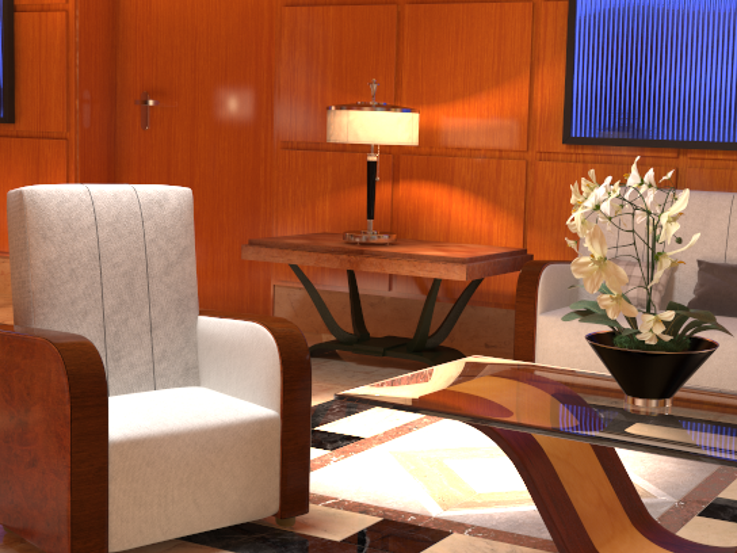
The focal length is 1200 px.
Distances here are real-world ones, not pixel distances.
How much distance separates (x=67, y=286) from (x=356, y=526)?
107 cm

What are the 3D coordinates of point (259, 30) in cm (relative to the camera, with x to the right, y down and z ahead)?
(-66, -150, 740)

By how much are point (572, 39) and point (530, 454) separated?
3.42m

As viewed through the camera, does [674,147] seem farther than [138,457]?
Yes

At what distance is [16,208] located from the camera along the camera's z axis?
11.2ft

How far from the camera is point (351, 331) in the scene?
6.84 meters

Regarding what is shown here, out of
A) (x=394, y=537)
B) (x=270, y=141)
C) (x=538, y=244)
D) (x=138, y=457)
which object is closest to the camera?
(x=138, y=457)

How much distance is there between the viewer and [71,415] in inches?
119

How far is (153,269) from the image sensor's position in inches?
142

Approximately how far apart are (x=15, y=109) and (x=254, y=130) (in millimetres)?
1671

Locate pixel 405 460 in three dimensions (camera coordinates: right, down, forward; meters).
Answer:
(0.13, 0.65, 4.26)

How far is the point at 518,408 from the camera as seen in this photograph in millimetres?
2892

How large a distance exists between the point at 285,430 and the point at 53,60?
5041 millimetres

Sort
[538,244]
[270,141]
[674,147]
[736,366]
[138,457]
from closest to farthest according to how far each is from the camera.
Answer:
[138,457], [736,366], [674,147], [538,244], [270,141]

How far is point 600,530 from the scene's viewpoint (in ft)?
9.75

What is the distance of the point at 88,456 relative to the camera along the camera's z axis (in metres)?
3.05

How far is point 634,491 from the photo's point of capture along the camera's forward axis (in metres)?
3.20

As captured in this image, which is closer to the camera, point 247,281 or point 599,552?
point 599,552

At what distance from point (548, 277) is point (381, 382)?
94.2 inches

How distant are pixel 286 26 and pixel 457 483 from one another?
3628 mm

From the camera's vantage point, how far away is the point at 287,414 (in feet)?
11.3

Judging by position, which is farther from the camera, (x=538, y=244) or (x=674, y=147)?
(x=538, y=244)

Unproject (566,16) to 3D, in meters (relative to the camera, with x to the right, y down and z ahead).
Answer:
(0.99, -1.30, 5.94)
